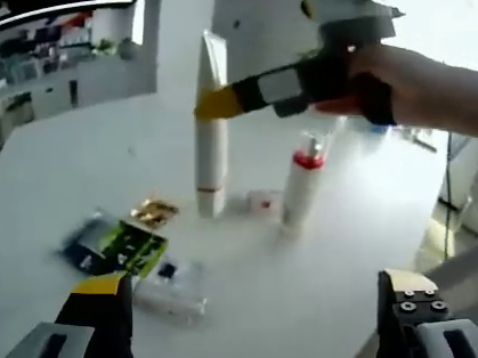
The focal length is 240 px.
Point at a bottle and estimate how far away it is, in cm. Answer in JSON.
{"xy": [308, 159], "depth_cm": 31.0}
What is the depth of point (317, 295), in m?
0.27
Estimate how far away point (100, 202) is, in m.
0.38
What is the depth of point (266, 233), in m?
0.37
